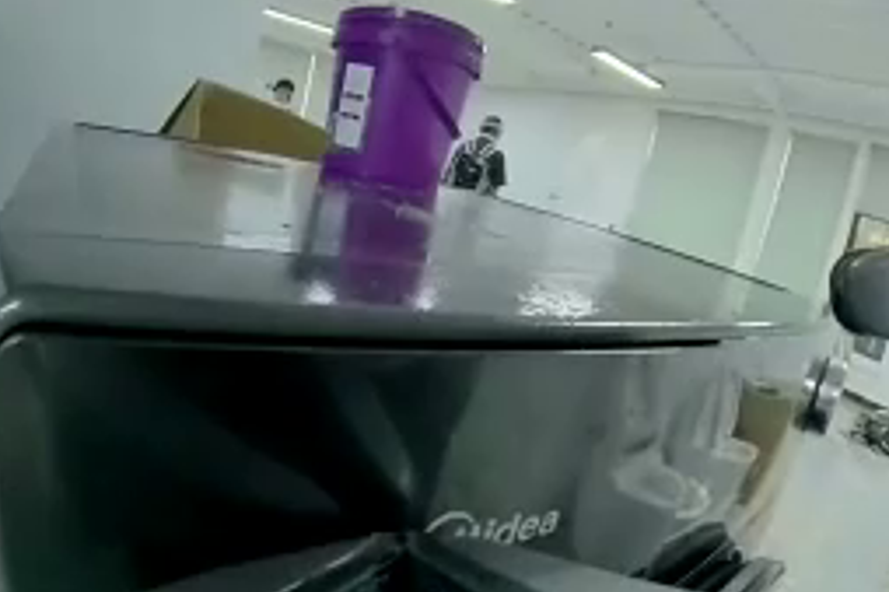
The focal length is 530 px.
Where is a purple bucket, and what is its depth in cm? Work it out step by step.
Pixel: (407, 71)
Edge pixels: (334, 89), (459, 108)
Size in pixels = sqrt((459 - 334)**2 + (108 - 89)**2) = 126 px
Physical size ~ 12.9 cm
Depth = focal length * physical size / size in pixels = 530 * 12.9 / 126 = 54.3 cm
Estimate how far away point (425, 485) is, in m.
0.11
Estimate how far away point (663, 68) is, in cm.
485.4
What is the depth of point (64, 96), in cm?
116.1
